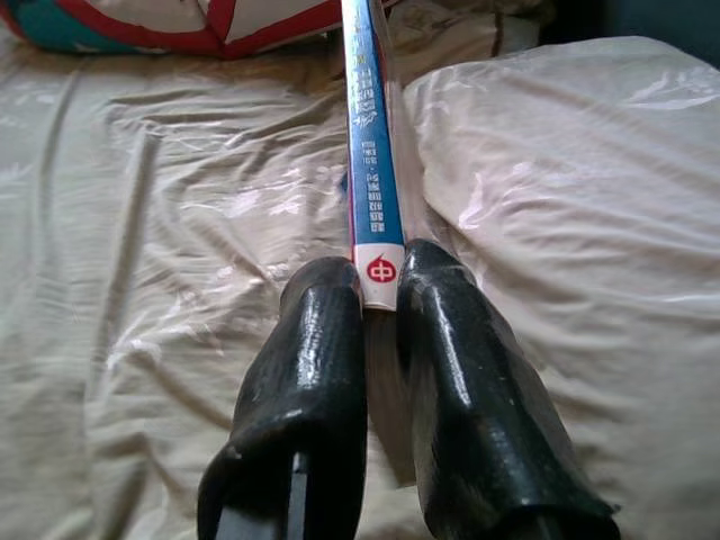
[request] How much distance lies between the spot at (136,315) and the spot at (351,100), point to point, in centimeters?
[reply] ~39.5 cm
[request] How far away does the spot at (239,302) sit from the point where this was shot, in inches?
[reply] ~17.4 in
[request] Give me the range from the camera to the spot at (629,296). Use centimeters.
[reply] ~32.4 cm
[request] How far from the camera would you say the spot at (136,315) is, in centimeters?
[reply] ~44.4 cm
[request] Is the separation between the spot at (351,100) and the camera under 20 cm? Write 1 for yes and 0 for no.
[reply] 1
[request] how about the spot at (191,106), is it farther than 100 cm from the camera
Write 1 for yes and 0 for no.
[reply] 0
